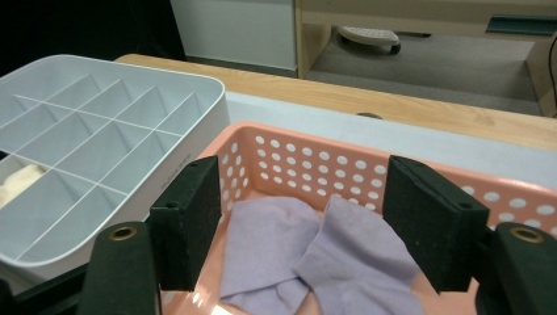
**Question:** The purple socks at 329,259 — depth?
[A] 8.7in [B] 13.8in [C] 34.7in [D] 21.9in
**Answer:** [A]

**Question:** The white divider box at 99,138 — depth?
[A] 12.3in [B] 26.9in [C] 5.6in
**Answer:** [A]

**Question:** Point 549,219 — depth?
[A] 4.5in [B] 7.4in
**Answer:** [B]

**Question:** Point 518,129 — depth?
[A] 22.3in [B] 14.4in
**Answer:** [B]

